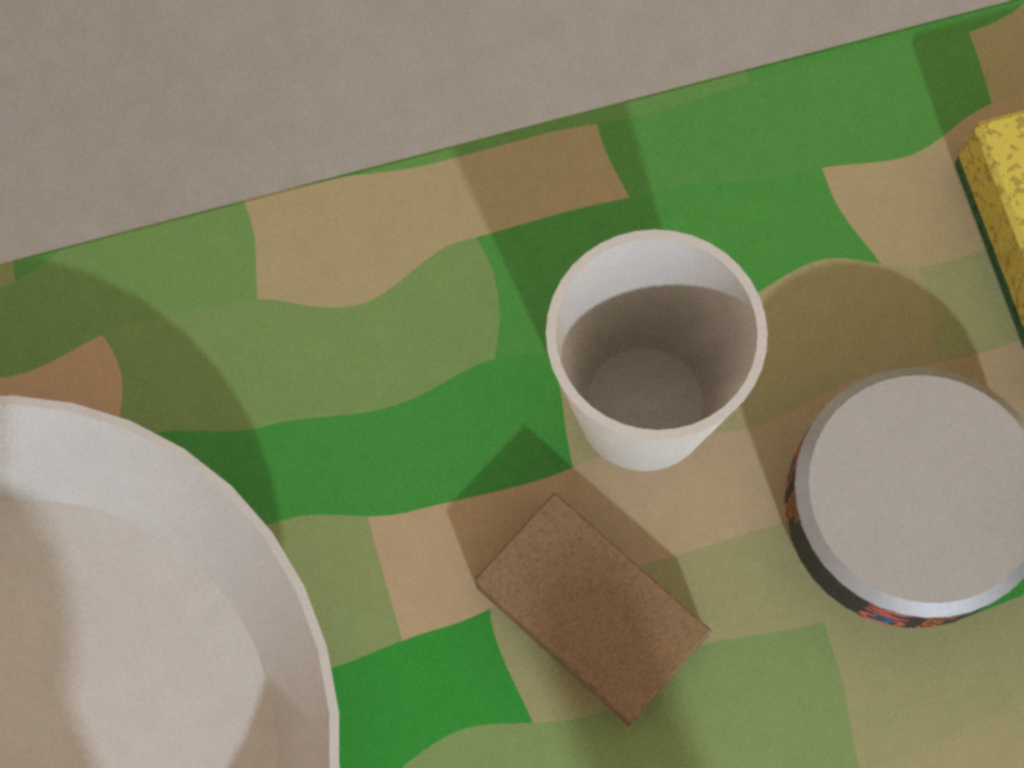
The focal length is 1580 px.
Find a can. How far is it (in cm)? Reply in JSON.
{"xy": [911, 498], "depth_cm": 51.9}
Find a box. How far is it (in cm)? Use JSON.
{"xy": [591, 608], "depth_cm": 52.7}
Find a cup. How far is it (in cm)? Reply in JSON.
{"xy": [654, 344], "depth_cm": 56.5}
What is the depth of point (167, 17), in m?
1.464
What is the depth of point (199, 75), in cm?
144.6
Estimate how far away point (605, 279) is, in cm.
51.1
